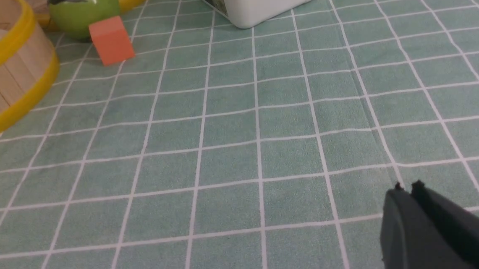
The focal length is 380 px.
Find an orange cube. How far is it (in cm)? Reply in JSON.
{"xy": [111, 39], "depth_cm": 40.9}
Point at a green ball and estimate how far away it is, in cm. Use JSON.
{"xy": [83, 3], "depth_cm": 42.5}
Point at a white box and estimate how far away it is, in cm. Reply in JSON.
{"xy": [249, 1], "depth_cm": 41.5}
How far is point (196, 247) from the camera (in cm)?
24.8
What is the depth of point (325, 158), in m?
0.287
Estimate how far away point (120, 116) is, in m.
0.358
